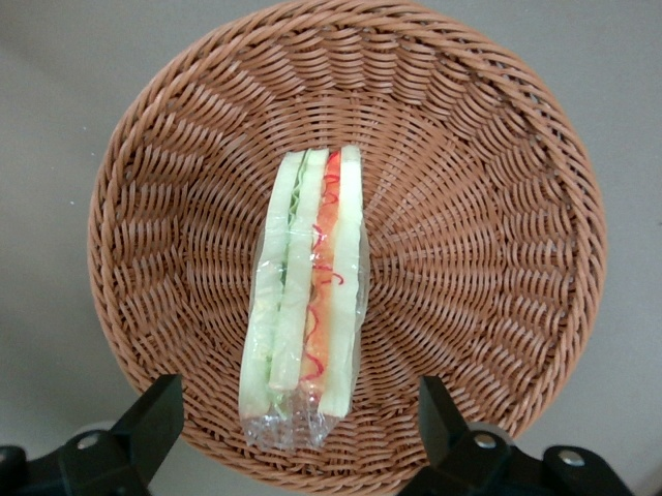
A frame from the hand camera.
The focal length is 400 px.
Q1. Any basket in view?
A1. yes

